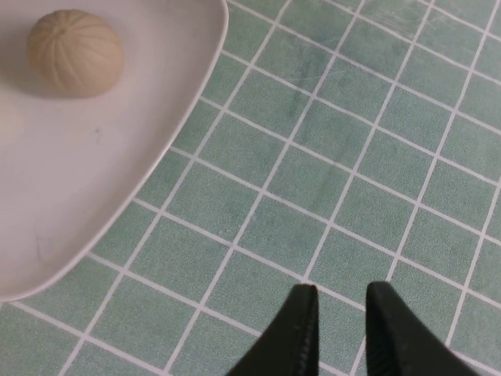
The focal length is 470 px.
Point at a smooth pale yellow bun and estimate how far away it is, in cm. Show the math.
Pixel: (73, 43)
Opposite edges: (49, 85), (103, 20)
Size in the image = √((103 − 49)² + (85 − 20)²) = 85 px
True size ≈ 4.9 cm
Distance = focal length × true size / size in the image = 470 × 4.9 / 85 = 27.1 cm
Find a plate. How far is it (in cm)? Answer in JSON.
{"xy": [73, 153], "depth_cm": 28.9}
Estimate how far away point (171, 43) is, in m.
0.324
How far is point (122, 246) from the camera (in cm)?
28.6
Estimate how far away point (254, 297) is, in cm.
28.8
